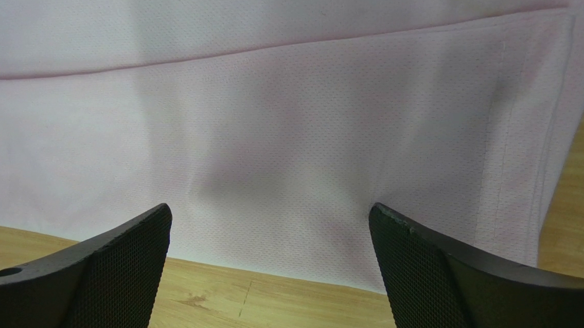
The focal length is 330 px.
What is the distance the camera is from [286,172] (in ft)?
0.52

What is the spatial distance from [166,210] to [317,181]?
6.8 centimetres

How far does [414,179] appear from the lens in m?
0.14

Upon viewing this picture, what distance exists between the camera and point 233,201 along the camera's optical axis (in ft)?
0.56

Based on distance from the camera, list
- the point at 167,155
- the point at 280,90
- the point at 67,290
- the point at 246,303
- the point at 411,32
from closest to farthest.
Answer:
the point at 67,290 → the point at 411,32 → the point at 280,90 → the point at 167,155 → the point at 246,303

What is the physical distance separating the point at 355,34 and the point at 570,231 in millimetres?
114

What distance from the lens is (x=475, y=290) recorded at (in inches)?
2.87

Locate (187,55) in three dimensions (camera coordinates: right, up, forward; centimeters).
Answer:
(-4.7, 4.9, 14.6)

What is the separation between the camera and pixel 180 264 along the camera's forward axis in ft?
0.66

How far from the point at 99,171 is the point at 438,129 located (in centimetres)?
18.0

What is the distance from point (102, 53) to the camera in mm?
156

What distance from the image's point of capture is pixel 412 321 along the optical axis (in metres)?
0.10

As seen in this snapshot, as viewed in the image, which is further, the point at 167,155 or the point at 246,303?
the point at 246,303

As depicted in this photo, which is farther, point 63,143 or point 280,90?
point 63,143

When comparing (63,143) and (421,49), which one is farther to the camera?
(63,143)

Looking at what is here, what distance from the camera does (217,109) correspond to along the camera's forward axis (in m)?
0.15

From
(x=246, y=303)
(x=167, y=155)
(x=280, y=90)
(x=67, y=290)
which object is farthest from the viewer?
(x=246, y=303)

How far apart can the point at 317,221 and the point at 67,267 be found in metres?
0.11

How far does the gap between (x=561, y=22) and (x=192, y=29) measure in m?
0.13

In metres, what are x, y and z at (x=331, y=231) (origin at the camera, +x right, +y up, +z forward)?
(0.019, -0.033, 0.163)

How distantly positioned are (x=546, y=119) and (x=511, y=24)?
3.6 centimetres

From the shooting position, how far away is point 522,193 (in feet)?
0.44

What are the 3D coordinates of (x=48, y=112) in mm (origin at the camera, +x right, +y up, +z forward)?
(-139, 29, 181)
